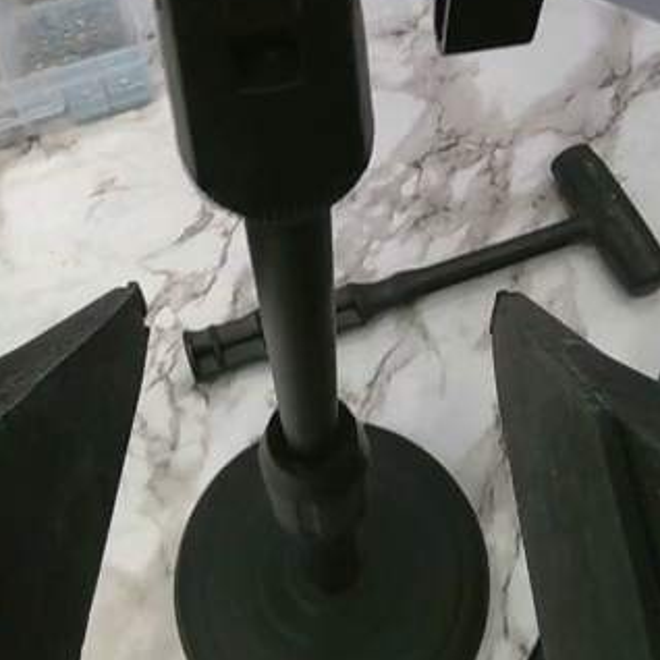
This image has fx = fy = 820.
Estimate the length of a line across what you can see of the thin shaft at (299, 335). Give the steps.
Physical size ~ 1.1 cm
Edge pixels: (266, 341), (334, 330)
Apparent size = sqrt((334 - 266)**2 + (341 - 330)**2) = 69 px
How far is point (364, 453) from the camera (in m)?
0.17
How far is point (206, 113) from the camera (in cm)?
7.5
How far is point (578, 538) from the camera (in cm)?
9.5
